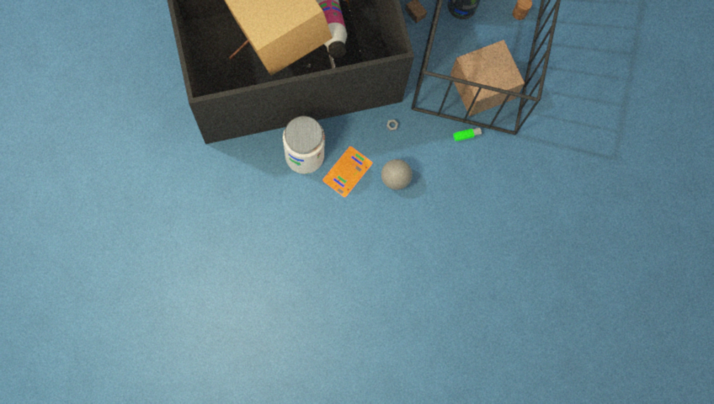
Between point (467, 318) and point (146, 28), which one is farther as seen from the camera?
point (146, 28)

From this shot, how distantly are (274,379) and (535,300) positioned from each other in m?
0.491

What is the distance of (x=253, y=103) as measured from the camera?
4.948ft

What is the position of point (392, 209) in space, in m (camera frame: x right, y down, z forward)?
(0.066, 0.015, 1.637)

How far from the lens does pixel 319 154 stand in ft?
5.132

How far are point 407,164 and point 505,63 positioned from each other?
0.259 m

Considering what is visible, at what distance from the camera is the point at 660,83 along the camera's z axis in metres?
1.720

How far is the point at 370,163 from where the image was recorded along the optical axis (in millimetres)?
1655

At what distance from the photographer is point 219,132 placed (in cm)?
160.6

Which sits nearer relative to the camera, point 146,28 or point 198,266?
point 198,266

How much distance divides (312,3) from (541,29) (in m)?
0.472

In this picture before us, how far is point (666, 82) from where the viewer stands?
1.721m

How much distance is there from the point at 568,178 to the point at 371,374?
0.520 meters

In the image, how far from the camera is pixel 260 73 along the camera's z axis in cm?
168.6

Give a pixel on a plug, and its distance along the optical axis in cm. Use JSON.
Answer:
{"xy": [466, 134], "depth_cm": 166.5}

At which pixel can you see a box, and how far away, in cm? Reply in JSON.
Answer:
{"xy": [489, 72], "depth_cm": 162.1}

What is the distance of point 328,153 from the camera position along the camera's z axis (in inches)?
65.24

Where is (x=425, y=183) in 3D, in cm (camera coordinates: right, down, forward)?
(12.8, -3.4, 165.1)
